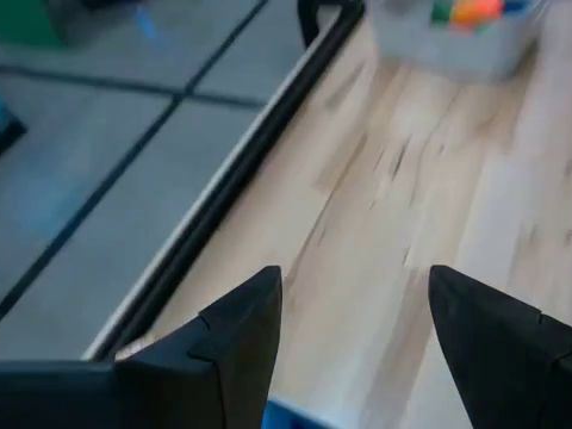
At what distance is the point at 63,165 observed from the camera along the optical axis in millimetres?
2019

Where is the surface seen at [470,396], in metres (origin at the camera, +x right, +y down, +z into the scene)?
(0.040, 0.040, 0.080)

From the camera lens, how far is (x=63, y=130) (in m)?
2.205

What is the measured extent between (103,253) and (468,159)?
1.544m

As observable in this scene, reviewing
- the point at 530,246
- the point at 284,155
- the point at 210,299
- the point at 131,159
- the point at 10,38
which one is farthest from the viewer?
the point at 10,38

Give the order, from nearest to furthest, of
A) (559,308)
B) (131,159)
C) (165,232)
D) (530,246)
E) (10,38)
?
(559,308) → (530,246) → (165,232) → (131,159) → (10,38)

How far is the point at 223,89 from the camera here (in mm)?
2043

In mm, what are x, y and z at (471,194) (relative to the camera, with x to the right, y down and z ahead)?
(172, -18, 345)

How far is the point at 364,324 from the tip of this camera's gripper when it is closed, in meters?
0.212

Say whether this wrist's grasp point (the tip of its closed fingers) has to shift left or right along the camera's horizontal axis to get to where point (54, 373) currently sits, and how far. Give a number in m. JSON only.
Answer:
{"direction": "left", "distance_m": 0.041}

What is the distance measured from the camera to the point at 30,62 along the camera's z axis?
2.827m

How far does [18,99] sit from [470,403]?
3097 millimetres

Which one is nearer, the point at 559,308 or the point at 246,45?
the point at 559,308

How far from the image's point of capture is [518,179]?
340mm

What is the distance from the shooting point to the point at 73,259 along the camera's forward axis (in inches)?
63.90

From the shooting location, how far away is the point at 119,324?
34.7 centimetres

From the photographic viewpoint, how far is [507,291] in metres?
0.287

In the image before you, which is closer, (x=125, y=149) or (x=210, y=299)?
(x=210, y=299)

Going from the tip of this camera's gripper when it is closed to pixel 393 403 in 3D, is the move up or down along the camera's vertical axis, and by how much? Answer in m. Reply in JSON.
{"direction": "down", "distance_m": 0.114}

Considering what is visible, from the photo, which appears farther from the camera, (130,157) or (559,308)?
(130,157)

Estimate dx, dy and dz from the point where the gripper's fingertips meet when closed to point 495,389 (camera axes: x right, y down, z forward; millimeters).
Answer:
(21, 14, -38)

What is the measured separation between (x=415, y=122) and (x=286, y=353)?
0.279 meters

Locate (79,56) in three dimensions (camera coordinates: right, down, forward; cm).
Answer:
(-137.5, -105.5, 269.4)

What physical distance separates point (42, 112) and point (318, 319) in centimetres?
261.1

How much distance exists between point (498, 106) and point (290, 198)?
24.6 centimetres

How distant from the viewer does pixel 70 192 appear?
1878 mm

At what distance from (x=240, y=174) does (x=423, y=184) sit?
7.51 inches
